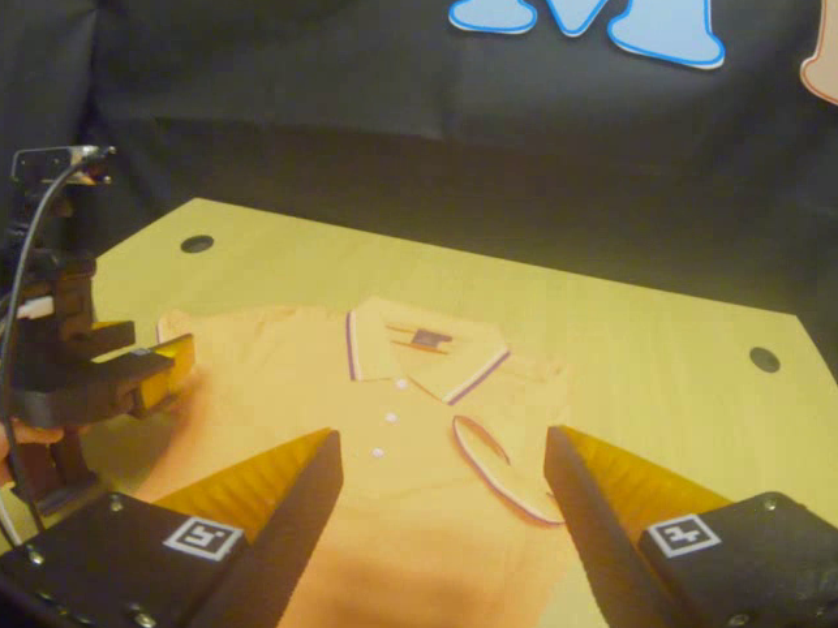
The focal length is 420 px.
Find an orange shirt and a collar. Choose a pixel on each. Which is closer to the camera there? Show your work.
Orange shirt: pixel (426, 407), depth ≈ 35.3 cm
Collar: pixel (468, 348), depth ≈ 42.0 cm
Comparison: 35.3 < 42.0
Answer: orange shirt
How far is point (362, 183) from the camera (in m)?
0.605
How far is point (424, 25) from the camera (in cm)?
46.9
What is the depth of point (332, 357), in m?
0.393
